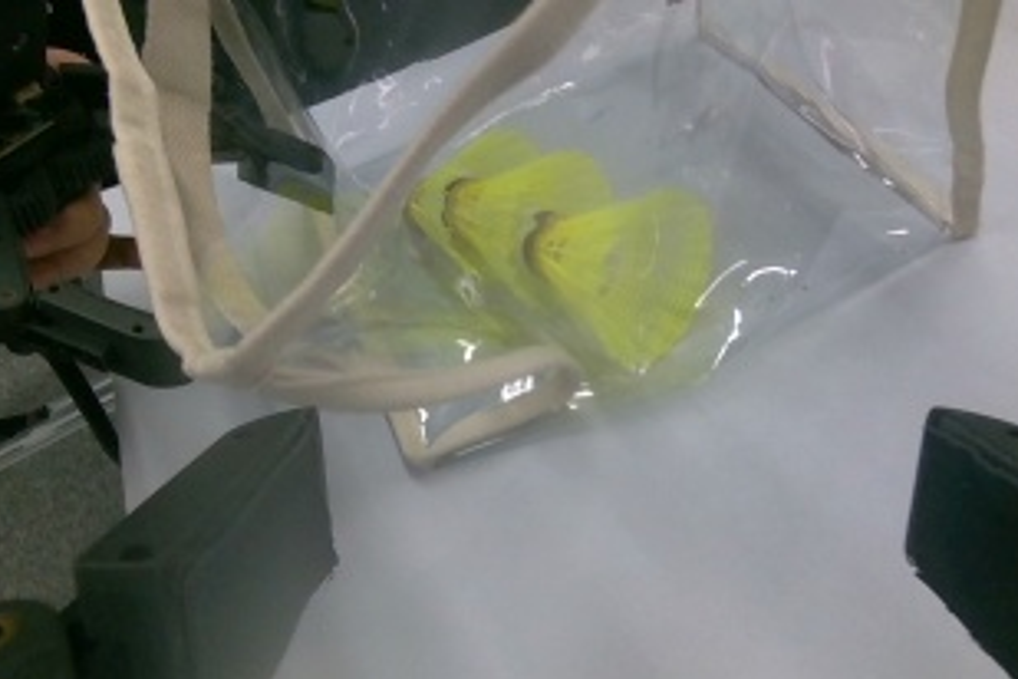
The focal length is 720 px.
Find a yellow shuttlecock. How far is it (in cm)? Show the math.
Position in the image: (617, 255)
Edges: (594, 212), (693, 318)
Size in pixels = sqrt((693 - 594)**2 + (318 - 212)**2) = 145 px
Real size ~ 5.6 cm
Distance = focal length * real size / size in pixels = 720 * 5.6 / 145 = 27.8 cm
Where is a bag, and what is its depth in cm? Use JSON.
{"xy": [739, 103], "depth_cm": 36.4}
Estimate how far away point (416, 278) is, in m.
0.329
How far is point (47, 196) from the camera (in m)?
0.227
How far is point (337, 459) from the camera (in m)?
0.281
